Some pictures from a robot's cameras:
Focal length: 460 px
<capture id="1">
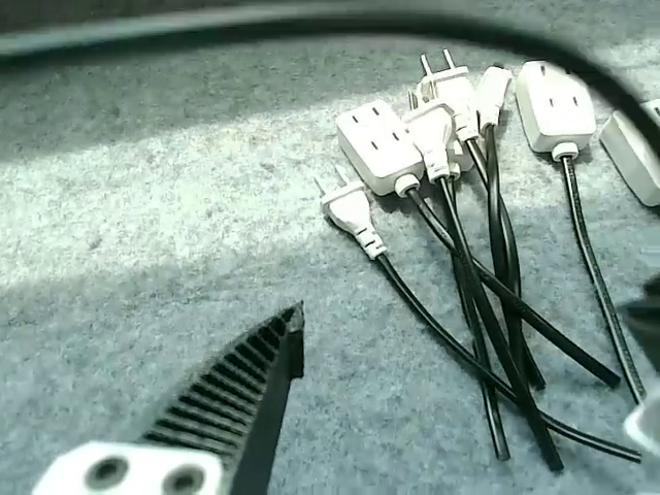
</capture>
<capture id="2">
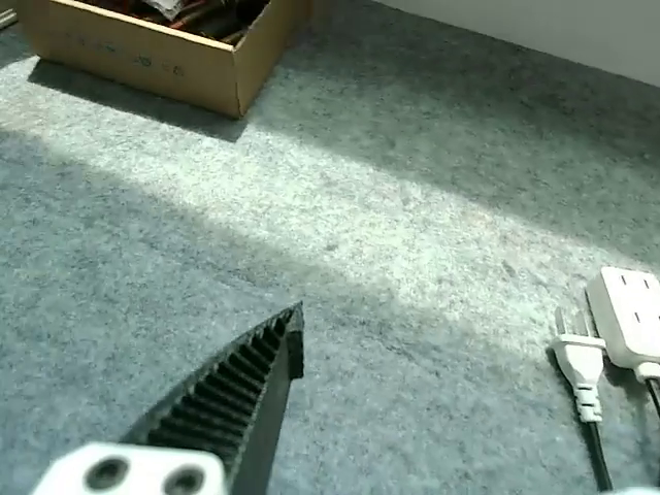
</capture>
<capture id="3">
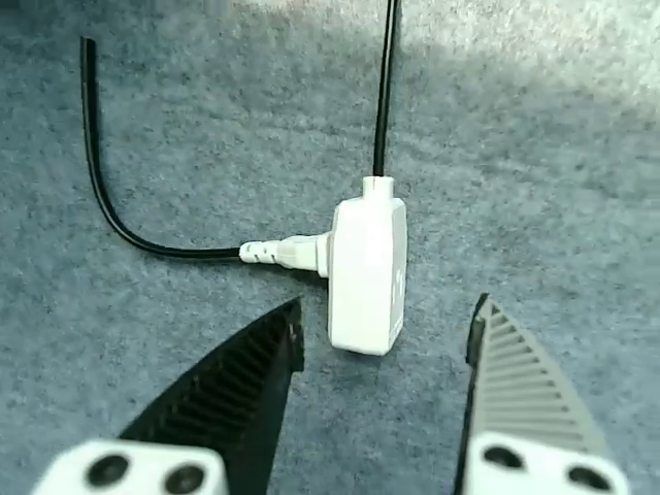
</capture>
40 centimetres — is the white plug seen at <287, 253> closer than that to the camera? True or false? True.
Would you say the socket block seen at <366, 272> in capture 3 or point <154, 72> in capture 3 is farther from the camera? point <154, 72> in capture 3
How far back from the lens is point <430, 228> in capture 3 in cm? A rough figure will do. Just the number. 16
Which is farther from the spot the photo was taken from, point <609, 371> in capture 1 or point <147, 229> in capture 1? point <147, 229> in capture 1
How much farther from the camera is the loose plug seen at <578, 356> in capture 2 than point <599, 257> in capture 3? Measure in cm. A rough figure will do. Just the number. 7
